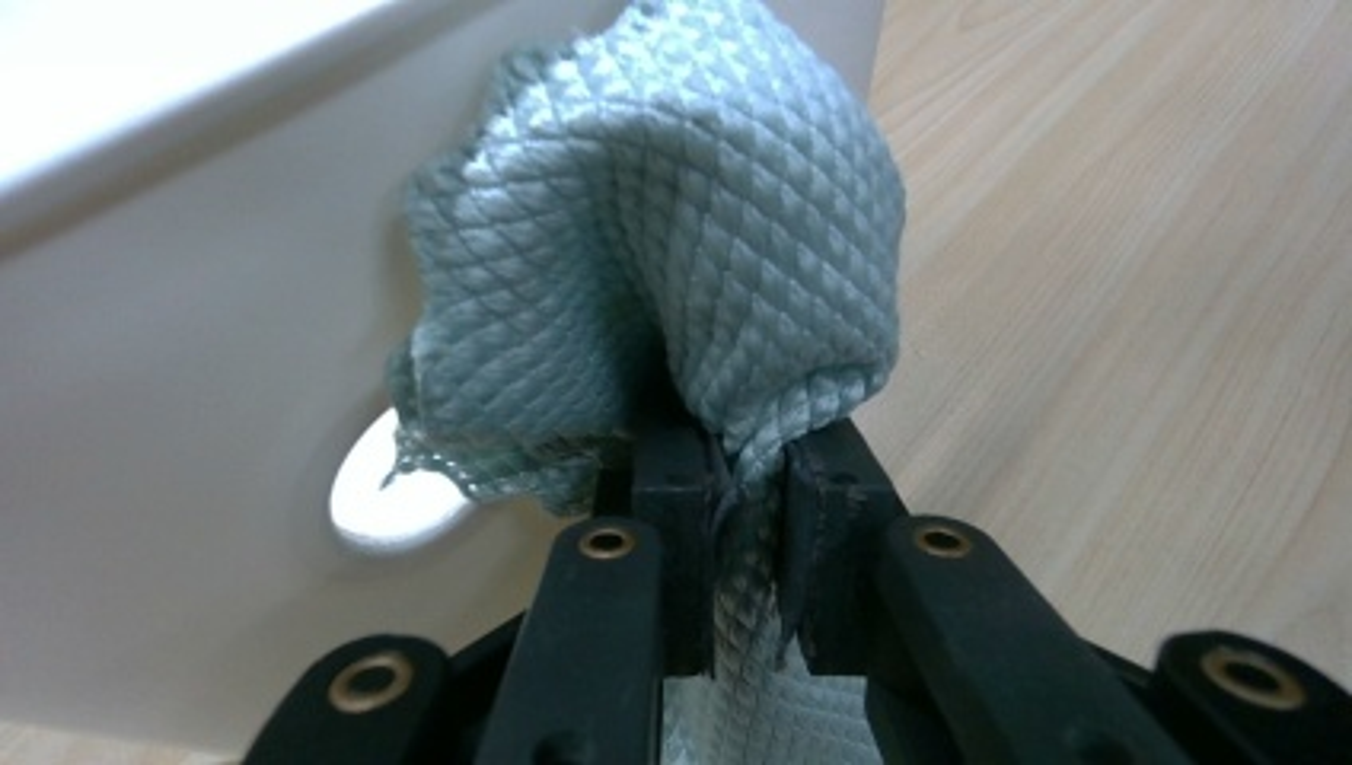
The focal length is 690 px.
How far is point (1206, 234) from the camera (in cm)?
23.0
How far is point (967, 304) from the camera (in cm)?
22.1
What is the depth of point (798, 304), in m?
0.08
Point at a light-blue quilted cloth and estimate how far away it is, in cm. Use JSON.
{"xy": [655, 227], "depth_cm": 8.1}
